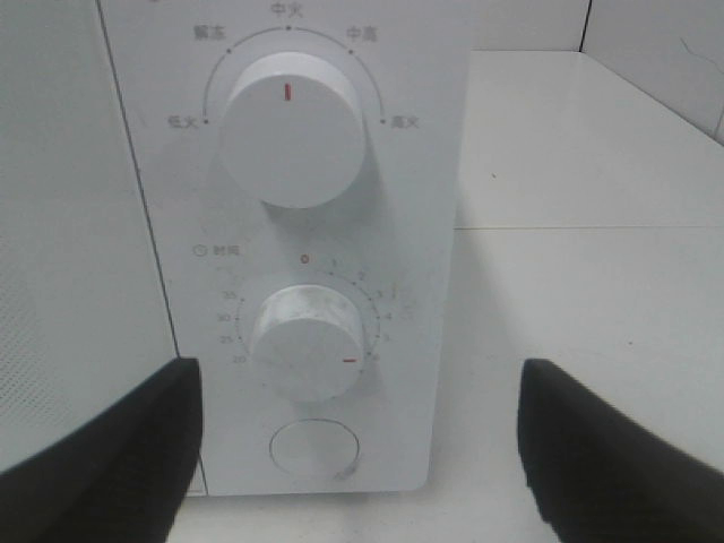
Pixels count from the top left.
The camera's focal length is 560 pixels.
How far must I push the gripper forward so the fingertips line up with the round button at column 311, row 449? around 0.083 m
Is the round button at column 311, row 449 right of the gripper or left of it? left
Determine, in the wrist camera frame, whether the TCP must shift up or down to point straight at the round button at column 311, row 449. down
